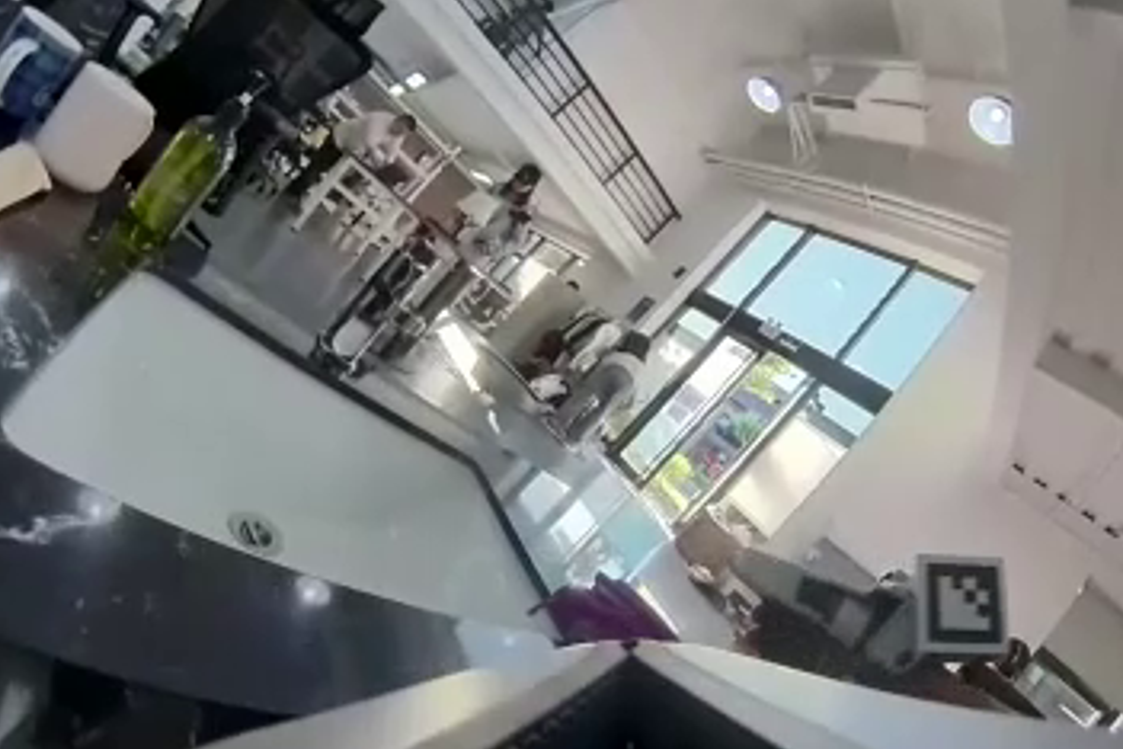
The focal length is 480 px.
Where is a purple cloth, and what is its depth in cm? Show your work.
Pixel: (609, 612)
Edges: (545, 608), (654, 608)
Span in pixels = 654 − 545 = 109 px
True span ≈ 10.8 cm
Distance = focal length × true span / span in pixels = 480 × 10.8 / 109 = 47.6 cm
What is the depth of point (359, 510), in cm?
49.5
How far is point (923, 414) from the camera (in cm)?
377.3
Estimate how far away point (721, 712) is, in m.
0.07
